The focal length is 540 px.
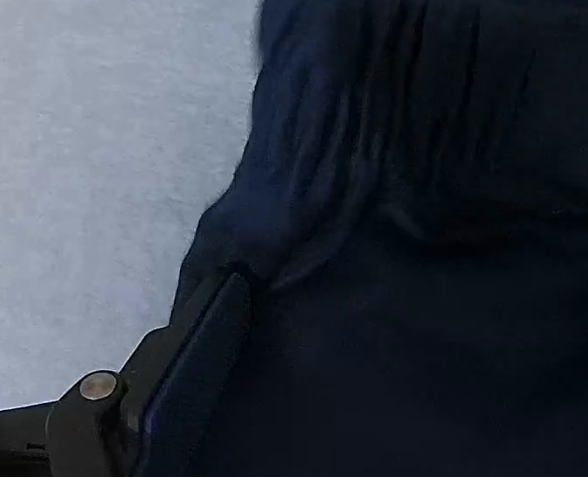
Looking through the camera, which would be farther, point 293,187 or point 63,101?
point 63,101

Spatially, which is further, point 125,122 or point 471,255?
point 125,122

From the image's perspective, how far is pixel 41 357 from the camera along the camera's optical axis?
0.134 metres

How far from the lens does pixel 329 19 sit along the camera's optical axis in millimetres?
122

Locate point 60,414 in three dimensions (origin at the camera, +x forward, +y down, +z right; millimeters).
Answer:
(80, 30, -40)

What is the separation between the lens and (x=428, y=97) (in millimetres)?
119

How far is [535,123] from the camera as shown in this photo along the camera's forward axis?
115 millimetres

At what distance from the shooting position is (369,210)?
125 mm

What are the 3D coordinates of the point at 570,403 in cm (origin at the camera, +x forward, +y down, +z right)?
(10.4, 3.9, 5.8)

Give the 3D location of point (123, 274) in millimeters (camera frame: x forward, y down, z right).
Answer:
(135, 10, -44)

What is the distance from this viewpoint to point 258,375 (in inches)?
4.79

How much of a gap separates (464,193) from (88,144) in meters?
0.106

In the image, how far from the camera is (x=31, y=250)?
0.143 m

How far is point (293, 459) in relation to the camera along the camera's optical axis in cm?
11.4

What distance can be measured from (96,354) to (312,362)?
56 millimetres

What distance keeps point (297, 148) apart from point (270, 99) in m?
0.016

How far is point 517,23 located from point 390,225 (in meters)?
0.059

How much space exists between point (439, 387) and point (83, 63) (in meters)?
0.140

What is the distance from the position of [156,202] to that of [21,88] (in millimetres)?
73

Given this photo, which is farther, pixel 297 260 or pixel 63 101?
pixel 63 101

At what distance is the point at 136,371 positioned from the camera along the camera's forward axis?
3.55 inches
